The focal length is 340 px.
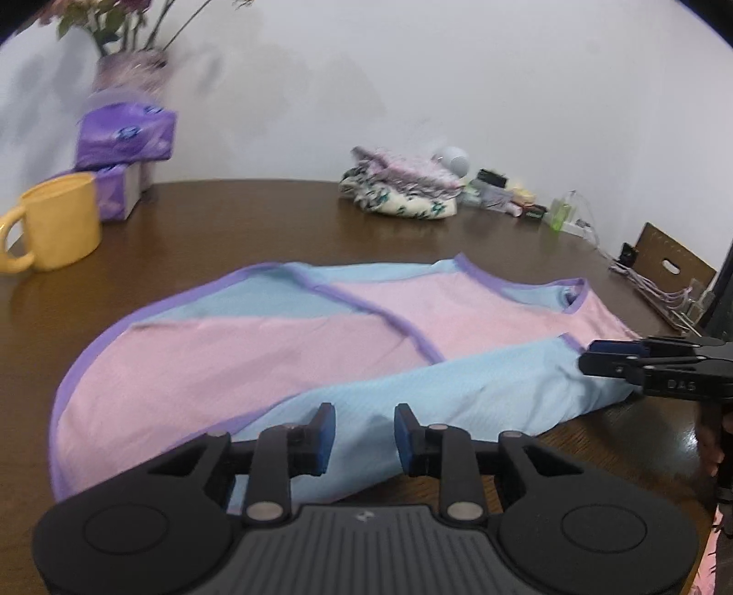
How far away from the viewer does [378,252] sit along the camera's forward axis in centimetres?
38.4

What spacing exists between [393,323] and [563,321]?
0.691 feet

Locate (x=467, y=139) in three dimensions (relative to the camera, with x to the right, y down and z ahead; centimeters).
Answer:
(25.9, -48.7, 74.2)

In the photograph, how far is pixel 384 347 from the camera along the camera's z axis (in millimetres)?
238

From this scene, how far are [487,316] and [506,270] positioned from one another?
0.171 meters

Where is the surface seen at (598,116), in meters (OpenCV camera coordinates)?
(0.858, -0.792, 0.848)

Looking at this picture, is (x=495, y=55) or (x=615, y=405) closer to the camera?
(x=615, y=405)

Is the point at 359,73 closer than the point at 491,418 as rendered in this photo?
No

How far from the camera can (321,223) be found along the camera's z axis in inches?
17.03

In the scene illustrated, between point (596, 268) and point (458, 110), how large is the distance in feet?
1.630

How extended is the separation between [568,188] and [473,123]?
0.541 m

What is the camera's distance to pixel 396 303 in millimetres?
287

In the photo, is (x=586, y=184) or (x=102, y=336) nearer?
(x=102, y=336)

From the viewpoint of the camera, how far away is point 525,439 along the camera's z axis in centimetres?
9.0

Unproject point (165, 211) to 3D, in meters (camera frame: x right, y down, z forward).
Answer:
(-0.271, -0.161, 0.382)

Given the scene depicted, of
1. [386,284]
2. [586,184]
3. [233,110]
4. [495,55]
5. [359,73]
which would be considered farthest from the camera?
[586,184]

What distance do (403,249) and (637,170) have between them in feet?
5.387

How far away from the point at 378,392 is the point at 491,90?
872 mm

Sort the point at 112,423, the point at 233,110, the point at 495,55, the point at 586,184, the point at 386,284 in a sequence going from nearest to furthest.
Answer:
the point at 112,423 < the point at 386,284 < the point at 233,110 < the point at 495,55 < the point at 586,184

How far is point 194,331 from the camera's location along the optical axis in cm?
20.5

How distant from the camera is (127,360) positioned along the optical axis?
6.66 inches

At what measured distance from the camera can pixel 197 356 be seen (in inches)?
7.45

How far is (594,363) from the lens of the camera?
226 mm
